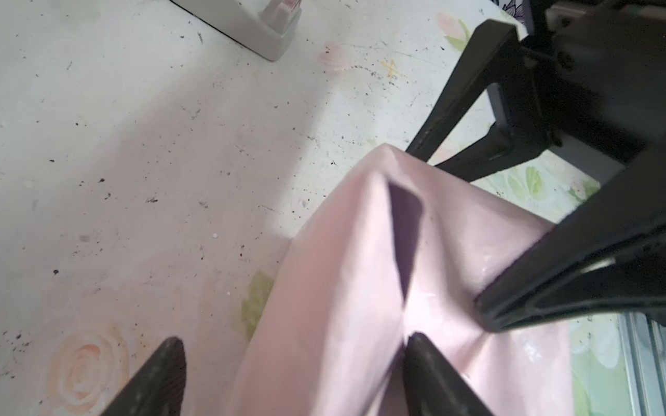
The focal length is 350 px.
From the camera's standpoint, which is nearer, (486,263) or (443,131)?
(486,263)

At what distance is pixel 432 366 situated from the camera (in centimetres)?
8.8

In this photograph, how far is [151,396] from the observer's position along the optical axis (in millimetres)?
76

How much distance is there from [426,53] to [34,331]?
40.1 centimetres

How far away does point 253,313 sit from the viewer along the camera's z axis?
21.5 centimetres

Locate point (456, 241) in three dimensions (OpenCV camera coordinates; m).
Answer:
(0.040, 0.009, 0.125)

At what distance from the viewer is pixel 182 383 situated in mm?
99

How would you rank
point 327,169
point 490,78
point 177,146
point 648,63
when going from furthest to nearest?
point 327,169, point 177,146, point 490,78, point 648,63

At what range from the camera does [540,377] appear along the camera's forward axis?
0.121 metres

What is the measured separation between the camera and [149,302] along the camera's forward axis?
191 millimetres

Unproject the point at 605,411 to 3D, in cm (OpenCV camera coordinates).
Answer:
(21.0, 14.5, 32.3)

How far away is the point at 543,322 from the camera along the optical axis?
0.121 meters

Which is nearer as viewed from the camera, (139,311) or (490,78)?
(490,78)

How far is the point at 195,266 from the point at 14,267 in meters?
0.089

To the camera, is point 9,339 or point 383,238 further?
point 9,339

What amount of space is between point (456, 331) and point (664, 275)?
0.208 feet

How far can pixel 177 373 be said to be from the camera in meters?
0.093

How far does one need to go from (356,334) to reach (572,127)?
0.126m

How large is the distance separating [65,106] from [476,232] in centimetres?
23.7

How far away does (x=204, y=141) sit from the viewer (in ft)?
0.767

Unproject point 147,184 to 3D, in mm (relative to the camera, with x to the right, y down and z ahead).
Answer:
(-116, -14, 208)

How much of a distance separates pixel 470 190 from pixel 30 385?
0.208 metres

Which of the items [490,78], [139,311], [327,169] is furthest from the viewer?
[327,169]
